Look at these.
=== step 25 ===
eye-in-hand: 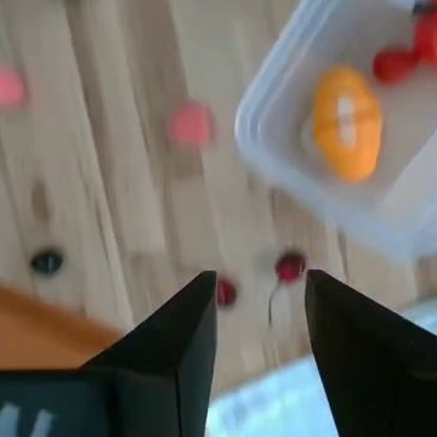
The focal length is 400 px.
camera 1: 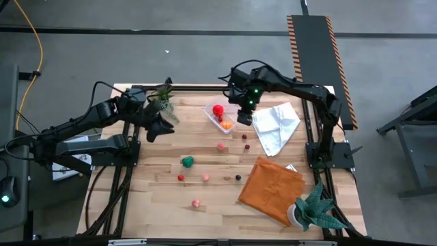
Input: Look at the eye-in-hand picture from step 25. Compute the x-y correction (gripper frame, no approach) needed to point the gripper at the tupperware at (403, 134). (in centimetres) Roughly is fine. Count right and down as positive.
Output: 11, -2
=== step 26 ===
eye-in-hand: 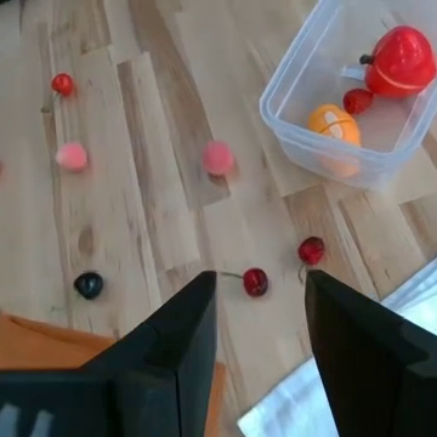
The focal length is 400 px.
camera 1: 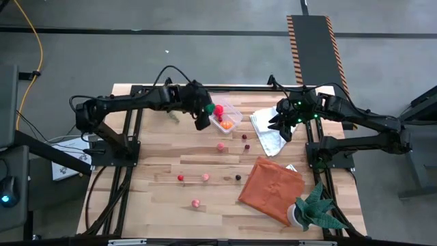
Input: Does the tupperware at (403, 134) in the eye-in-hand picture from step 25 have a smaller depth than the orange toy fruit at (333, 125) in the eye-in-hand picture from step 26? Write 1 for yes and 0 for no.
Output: 1
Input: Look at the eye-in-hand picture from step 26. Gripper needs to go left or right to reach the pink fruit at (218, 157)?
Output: left
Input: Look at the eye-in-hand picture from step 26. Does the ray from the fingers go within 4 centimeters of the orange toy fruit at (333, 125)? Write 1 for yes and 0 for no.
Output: 0
